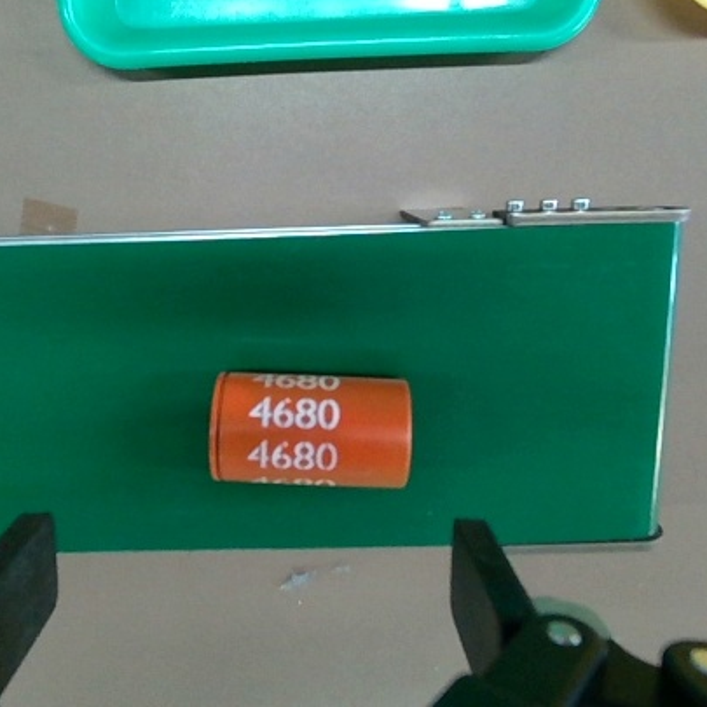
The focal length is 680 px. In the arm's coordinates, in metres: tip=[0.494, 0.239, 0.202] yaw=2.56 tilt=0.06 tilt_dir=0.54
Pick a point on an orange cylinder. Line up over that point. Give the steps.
Orange cylinder: at (313, 430)
Where the gripper would land: (281, 395)
Error right in the image ≈ 0.013 m
Error up in the image ≈ -0.012 m
Image right, in the arm's axes = (cos(yaw), sin(yaw)) = (cos(2.56), sin(2.56)) = (-0.836, 0.549)
Image up, in the arm's axes = (-sin(yaw), cos(yaw)) = (-0.549, -0.836)
Move = error right × image right + error up × image up = 0.013 × (-0.836, 0.549) + (-0.012) × (-0.549, -0.836) = (-0.004, 0.017) m
Goal = tip + move = (0.494, 0.239) + (-0.004, 0.017) = (0.490, 0.256) m
Length of the move = √((-0.004)² + 0.017²) = 0.017 m
Lined up before moving (within 0.02 m)? 0.017 < 0.02, so yes
